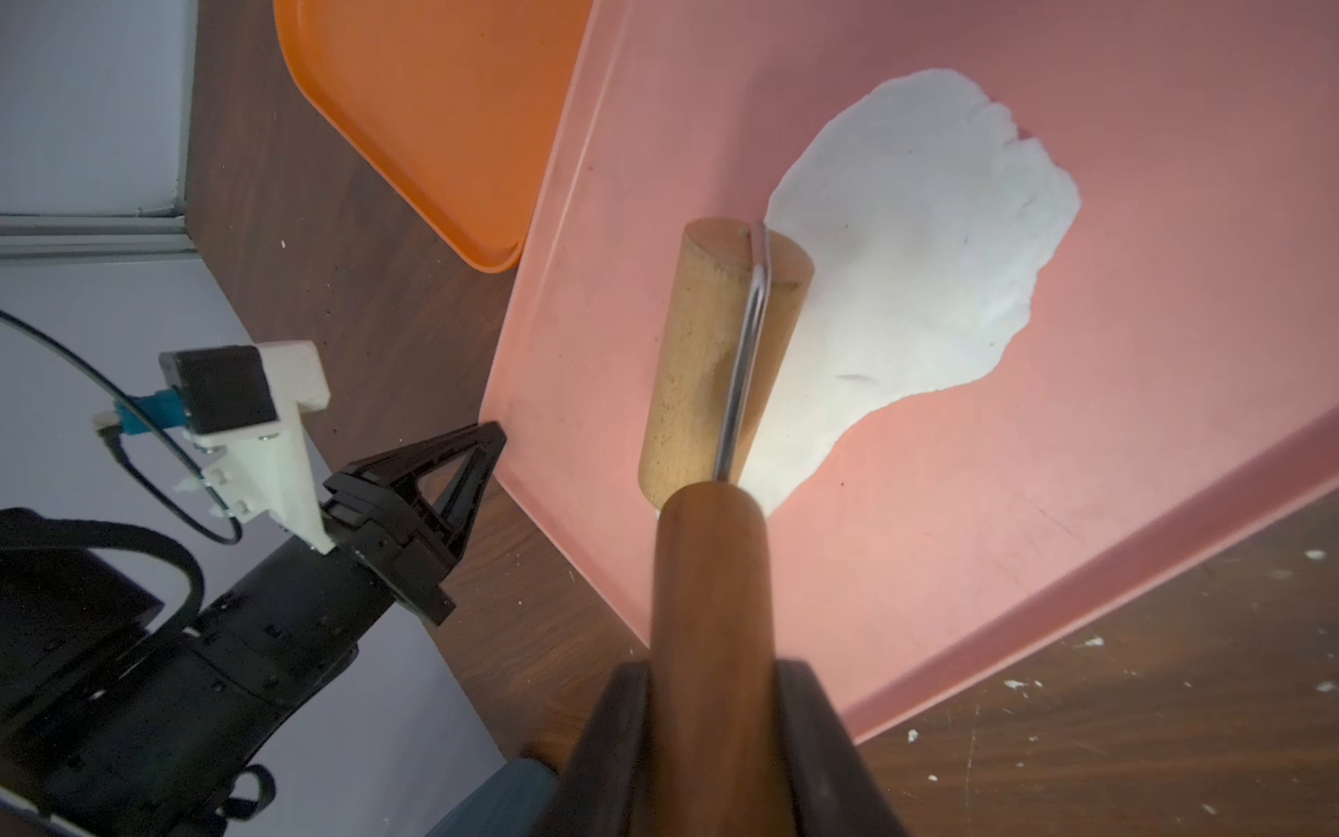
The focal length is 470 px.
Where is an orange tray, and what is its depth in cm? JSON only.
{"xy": [434, 79], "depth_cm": 26.5}
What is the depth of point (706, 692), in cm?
7.0
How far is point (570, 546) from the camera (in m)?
0.318
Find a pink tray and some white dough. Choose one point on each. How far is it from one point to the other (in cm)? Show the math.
Pink tray: at (1011, 501), depth ≈ 17.5 cm
White dough: at (927, 207), depth ≈ 15.9 cm
Offset in the image plane ≈ 10.3 cm
Depth offset = 17.5 - 15.9 = 1.6 cm
Distance = sqrt(offset in the image plane^2 + depth offset^2) = sqrt(10.3^2 + 1.6^2) = 10.4 cm
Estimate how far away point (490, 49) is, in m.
0.239
